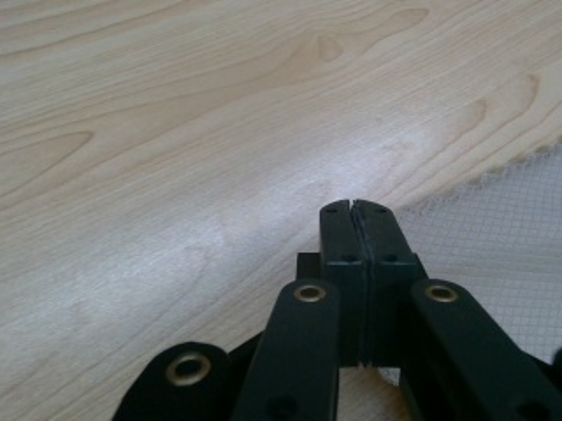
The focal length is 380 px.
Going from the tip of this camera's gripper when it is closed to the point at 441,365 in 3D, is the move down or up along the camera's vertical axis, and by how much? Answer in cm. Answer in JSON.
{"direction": "down", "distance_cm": 1.7}

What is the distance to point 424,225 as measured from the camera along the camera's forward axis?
0.423ft

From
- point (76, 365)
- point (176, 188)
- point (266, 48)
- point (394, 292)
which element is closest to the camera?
point (394, 292)

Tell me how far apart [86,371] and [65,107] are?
0.099 m

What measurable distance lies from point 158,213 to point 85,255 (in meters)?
0.027

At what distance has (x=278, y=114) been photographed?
0.157 m

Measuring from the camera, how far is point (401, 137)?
154mm

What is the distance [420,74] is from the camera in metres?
0.168

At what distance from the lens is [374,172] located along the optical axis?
148mm

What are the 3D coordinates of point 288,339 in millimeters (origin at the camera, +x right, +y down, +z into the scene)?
(1, 21, 61)

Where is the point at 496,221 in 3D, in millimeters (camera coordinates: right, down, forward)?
(78, 4, 131)

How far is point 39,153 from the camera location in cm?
14.8

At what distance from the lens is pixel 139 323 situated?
125mm

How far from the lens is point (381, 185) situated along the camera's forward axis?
0.479ft

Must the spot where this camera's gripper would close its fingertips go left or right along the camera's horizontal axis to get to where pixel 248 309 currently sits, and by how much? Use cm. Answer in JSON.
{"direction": "left", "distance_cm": 3.0}

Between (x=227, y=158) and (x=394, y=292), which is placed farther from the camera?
(x=227, y=158)

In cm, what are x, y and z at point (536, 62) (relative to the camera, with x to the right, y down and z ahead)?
(12.4, -7.2, 17.3)

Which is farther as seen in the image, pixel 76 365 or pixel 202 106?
pixel 202 106

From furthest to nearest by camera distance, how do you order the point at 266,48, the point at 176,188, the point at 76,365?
the point at 266,48
the point at 176,188
the point at 76,365

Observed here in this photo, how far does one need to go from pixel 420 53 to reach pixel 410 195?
0.246 ft

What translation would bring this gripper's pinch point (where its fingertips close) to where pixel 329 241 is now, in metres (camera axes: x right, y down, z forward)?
(-0.008, 0.000, -0.023)

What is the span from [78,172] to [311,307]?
11.4 centimetres

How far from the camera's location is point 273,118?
0.156 meters

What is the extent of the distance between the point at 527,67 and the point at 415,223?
111 millimetres

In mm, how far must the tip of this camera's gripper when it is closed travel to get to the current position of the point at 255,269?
37

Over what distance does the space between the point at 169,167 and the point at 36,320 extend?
6.5cm

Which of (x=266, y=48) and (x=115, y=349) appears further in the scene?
(x=266, y=48)
